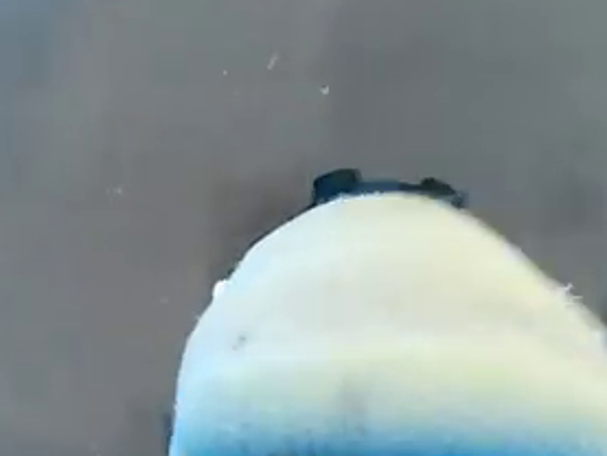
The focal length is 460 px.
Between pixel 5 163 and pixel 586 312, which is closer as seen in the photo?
pixel 586 312

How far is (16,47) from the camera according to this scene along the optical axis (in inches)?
6.52

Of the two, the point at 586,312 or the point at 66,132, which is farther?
the point at 66,132

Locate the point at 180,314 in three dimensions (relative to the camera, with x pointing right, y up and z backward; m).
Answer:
(-0.041, -0.028, -0.148)

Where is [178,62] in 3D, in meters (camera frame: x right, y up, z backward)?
(-0.047, 0.061, -0.159)

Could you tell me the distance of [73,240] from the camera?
0.501ft

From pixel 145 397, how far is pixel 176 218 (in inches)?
2.45

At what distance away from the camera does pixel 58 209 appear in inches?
6.08

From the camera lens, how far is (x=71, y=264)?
0.498ft

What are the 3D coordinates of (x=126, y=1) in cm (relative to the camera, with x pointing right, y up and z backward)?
(-7.6, 9.3, -16.5)

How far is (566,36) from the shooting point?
0.505ft

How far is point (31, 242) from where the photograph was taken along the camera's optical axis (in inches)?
6.05

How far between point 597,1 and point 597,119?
0.061 metres

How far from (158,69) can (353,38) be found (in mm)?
73

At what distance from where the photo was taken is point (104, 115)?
0.158m

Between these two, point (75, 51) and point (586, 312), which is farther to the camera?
point (75, 51)

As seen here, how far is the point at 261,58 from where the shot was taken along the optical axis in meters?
0.158

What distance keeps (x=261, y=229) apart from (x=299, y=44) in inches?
2.65

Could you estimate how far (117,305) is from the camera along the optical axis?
0.489 feet

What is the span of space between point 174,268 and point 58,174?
0.060 metres
